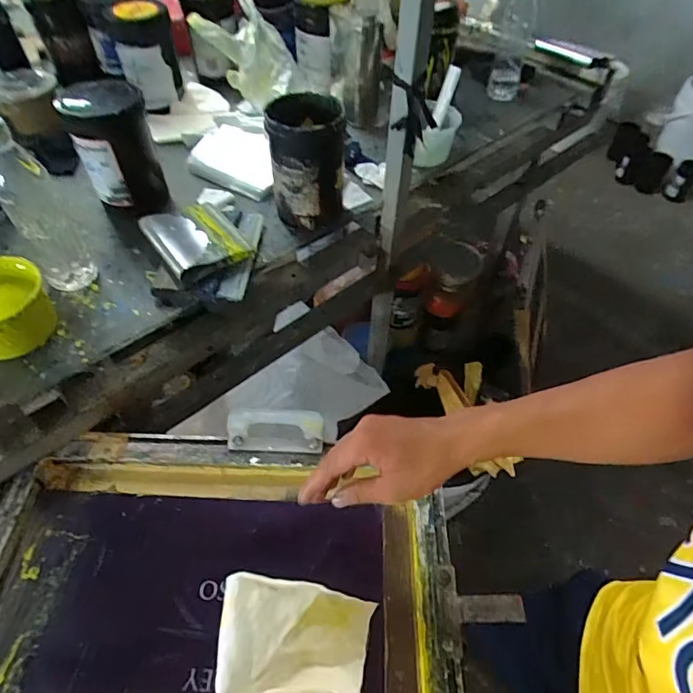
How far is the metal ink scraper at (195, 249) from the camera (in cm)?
63.7
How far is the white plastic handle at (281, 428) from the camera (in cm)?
58.7
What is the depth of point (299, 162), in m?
0.61
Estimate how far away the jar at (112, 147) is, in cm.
67.3
